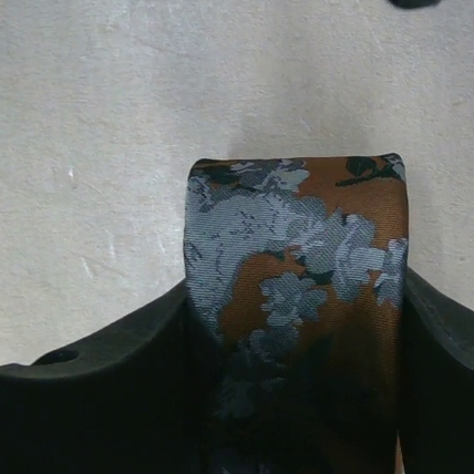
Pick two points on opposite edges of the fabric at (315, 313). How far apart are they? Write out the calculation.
Physical size ~ 4.4 cm
Edges: (191, 313), (399, 313)
Size in the image = 399 - 191 = 208 px
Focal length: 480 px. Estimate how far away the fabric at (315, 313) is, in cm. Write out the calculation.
Depth = focal length * physical size / size in the image = 480 * 4.4 / 208 = 10.2 cm
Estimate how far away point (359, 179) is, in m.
0.109
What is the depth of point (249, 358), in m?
0.103
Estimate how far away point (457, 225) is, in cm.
14.8
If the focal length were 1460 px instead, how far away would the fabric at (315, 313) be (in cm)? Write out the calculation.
Depth = focal length * physical size / size in the image = 1460 * 4.4 / 208 = 30.9 cm
